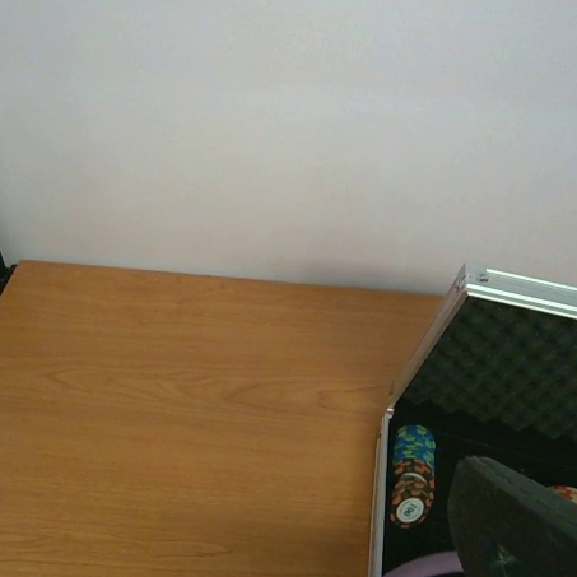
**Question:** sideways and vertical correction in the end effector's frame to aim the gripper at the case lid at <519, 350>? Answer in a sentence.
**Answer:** The alignment correction needed for the case lid at <519, 350> in the end effector's frame is 24.3 centimetres right and 13.0 centimetres down.

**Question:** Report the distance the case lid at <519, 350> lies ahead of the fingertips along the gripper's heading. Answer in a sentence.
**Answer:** The fingertips would come level with the case lid at <519, 350> after a forward move of 28.2 centimetres.

